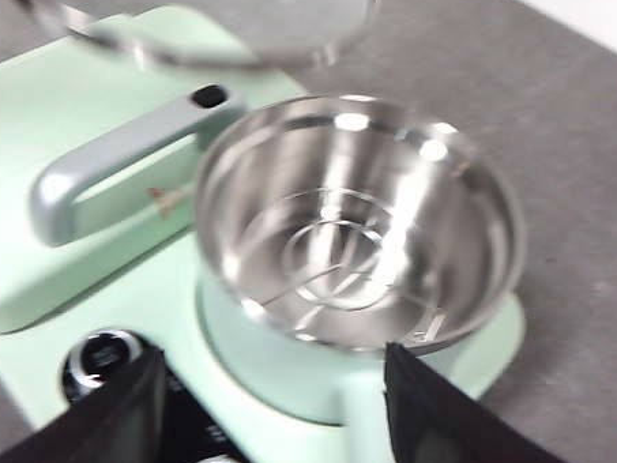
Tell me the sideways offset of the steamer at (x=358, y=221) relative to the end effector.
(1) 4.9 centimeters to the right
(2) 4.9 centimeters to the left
(1)
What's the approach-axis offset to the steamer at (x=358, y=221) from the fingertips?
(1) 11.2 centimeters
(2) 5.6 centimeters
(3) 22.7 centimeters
(3)
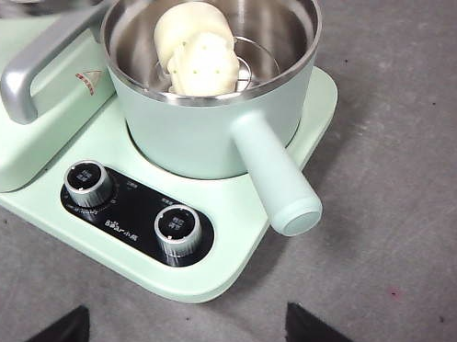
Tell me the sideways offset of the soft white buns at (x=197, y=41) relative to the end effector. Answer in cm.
0.8 centimeters to the right.
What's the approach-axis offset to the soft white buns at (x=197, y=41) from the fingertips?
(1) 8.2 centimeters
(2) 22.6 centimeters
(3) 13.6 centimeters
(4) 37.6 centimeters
(2)
